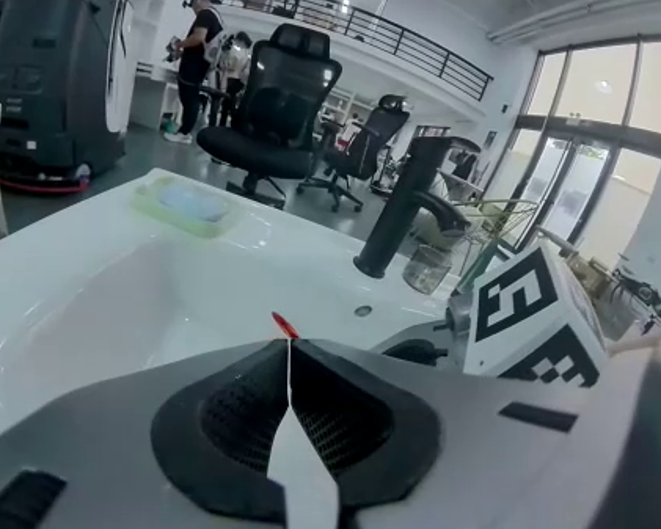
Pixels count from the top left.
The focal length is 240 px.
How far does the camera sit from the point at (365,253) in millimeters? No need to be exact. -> 316 mm
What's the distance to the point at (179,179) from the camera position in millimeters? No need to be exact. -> 284 mm
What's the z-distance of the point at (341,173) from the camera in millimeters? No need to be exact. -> 1989 mm
